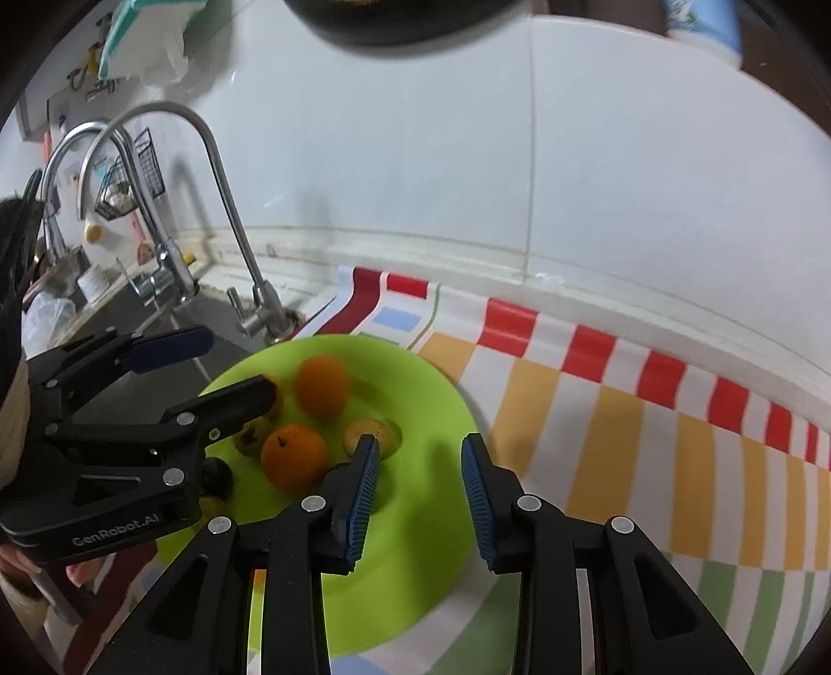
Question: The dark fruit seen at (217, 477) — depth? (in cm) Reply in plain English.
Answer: Measured from the camera, the dark fruit seen at (217, 477) is 15.7 cm away.

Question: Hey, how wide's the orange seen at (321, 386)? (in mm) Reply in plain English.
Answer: The real width of the orange seen at (321, 386) is roughly 36 mm.

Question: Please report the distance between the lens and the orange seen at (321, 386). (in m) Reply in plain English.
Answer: Along the camera's viewing axis, the orange seen at (321, 386) is 0.186 m out.

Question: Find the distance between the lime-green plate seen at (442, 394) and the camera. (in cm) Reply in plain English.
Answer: From where the picture was taken, the lime-green plate seen at (442, 394) is about 19.5 cm away.

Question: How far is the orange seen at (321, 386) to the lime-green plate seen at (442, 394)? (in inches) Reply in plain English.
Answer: The vector from the orange seen at (321, 386) to the lime-green plate seen at (442, 394) has a length of 2.9 in.

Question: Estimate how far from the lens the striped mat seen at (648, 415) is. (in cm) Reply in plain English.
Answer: The range from the camera to the striped mat seen at (648, 415) is 18.5 cm.

